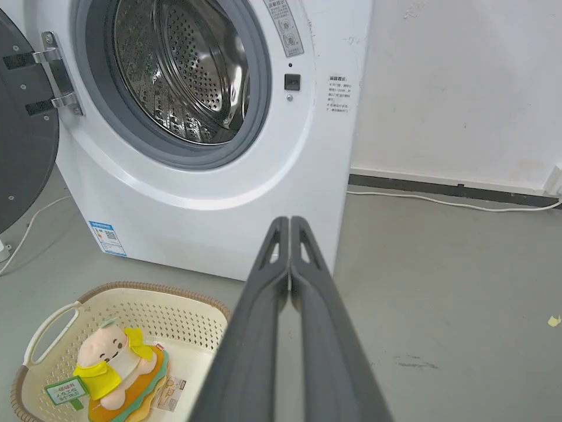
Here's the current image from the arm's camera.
What's the range from the camera to the point at x=226, y=183, in metres? Roughly is fine.

about 0.54 m

The point at x=105, y=202 is how far from the camera, in metres? Roughly is fine.

about 0.63 m

The point at x=500, y=275 and the point at x=49, y=40: which is further from the camera?

the point at x=500, y=275

Need depth of the point at x=148, y=312 from the camera. In metres, please. Roughly is fine.

about 0.56 m

How far is the point at x=247, y=37 from me, looking through this camera, in metres? Roughly is fine.

about 0.38 m

Estimate depth: the point at x=300, y=92. In metres, please. Roughly is fine.

about 0.41 m

Measure the straight-line distance from the point at x=500, y=275 to the point at x=49, y=40. In metres, please. Roughly is fine.

about 1.08 m

